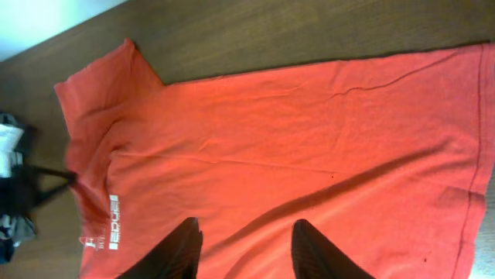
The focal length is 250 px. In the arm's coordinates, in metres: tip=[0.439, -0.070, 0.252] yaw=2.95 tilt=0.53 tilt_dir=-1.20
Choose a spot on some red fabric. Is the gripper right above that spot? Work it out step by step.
Red fabric: pixel (341, 143)
Where the gripper would land: (303, 167)
Offset right in the image ≈ 0.049 m
Offset up in the image ≈ 0.033 m
Image right, in the arm's axes = (cos(yaw), sin(yaw)) = (cos(2.95), sin(2.95)) = (-0.982, 0.190)
Image up, in the arm's axes = (-sin(yaw), cos(yaw)) = (-0.190, -0.982)
Move = offset right × image right + offset up × image up = 0.049 × (-0.982, 0.190) + 0.033 × (-0.190, -0.982) = (-0.054, -0.023) m
New position = tip + move = (0.439, -0.070) + (-0.054, -0.023) = (0.385, -0.093) m
Distance to move = √((-0.054)² + (-0.023)²) = 0.059 m
Lined up (within 0.02 m)? 0.059 ≥ 0.02, so no
